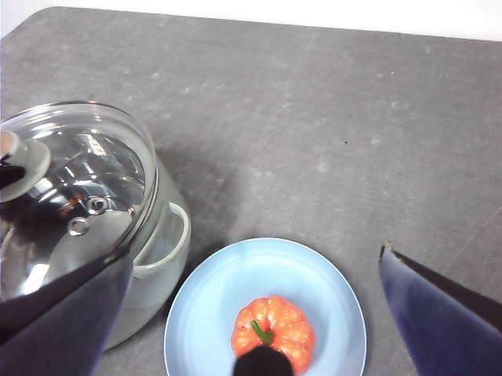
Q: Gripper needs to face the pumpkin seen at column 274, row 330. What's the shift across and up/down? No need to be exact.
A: Right: 16 mm, then down: 162 mm.
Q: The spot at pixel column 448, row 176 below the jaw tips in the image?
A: No.
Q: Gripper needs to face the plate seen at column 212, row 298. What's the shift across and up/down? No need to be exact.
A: Left: 49 mm, then down: 186 mm.
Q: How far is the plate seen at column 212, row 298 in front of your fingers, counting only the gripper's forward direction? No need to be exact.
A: About 208 mm.
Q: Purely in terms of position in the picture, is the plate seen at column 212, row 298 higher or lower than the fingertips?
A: Lower.
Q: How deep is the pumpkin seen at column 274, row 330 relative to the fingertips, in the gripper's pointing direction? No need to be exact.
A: About 134 mm.
